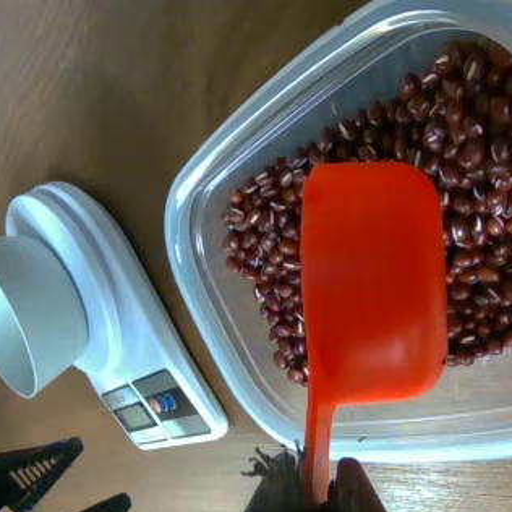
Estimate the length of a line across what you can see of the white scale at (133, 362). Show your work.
True span ~ 21.6 cm
Edge pixels: (37, 189), (180, 444)
Span in pixels = sqrt((180 - 37)**2 + (444 - 189)**2) = 292 px
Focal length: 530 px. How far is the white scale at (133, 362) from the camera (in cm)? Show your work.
Distance from the camera = focal length * true span / span in pixels = 530 * 21.6 / 292 = 39.2 cm
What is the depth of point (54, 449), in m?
0.450
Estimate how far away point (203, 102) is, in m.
0.272
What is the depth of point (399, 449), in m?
0.161
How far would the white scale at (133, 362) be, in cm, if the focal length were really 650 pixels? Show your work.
Distance from the camera = focal length * true span / span in pixels = 650 * 21.6 / 292 = 48.1 cm
